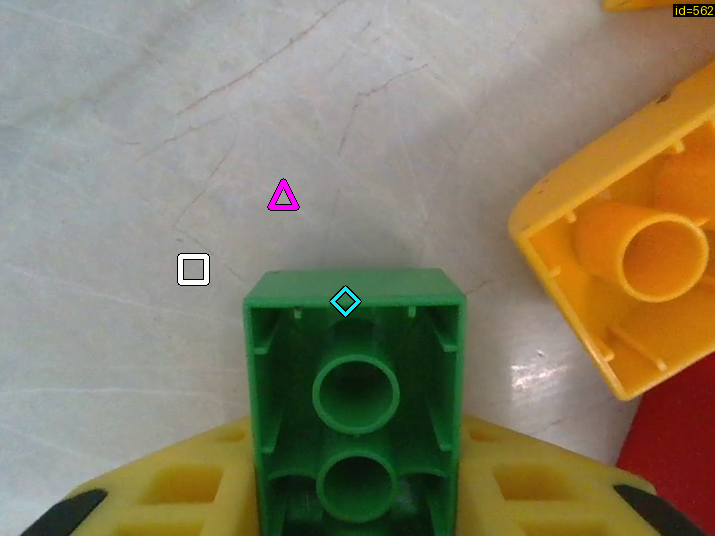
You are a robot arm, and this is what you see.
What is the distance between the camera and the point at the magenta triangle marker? about 85 mm
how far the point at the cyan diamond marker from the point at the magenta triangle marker about 30 mm
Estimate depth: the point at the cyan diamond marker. about 65 mm
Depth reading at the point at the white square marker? about 89 mm
